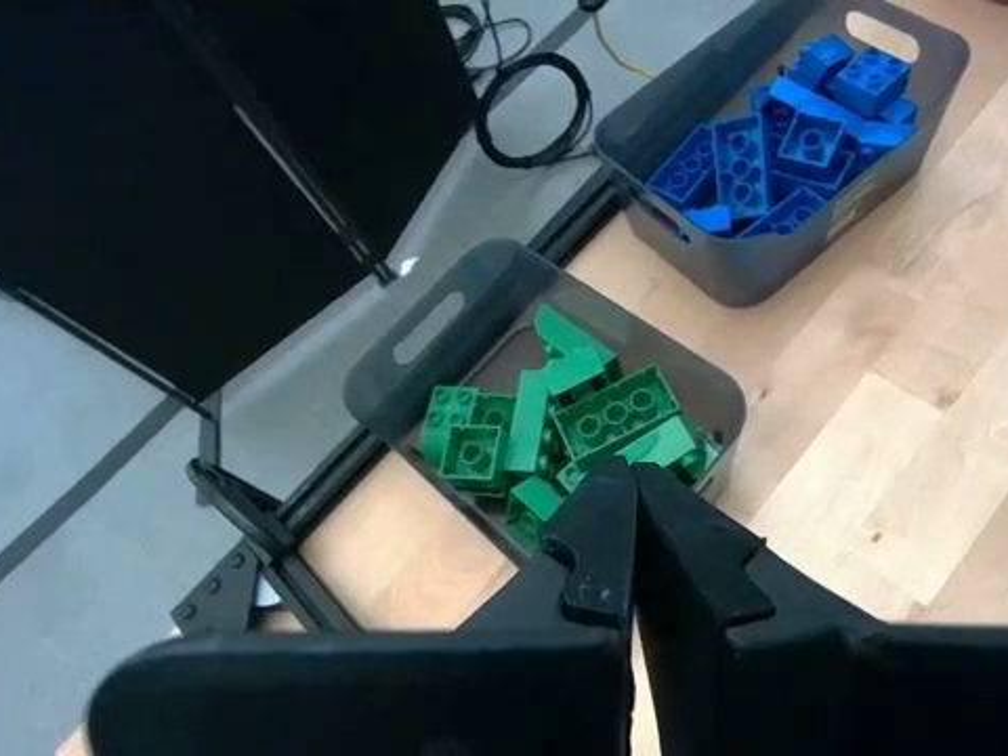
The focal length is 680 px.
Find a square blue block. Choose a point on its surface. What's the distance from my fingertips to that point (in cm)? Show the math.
Where the fingertips would meet: at (627, 504), depth ≈ 11.0 cm
Square blue block: at (738, 133), depth ≈ 43.8 cm
Forward = object depth - fingertip depth = 43.8 - 11.0 = 32.8 cm
Right of the fingertips ≈ 10.2 cm
Down from the fingertips ≈ -18.1 cm
Straight-line distance = √(forward² + right² + down²) = √(32.8² + 10.2² + (-18.1)²) = 38.8 cm
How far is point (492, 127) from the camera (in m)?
1.78
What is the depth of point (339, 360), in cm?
158.0
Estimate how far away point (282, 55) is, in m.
1.24
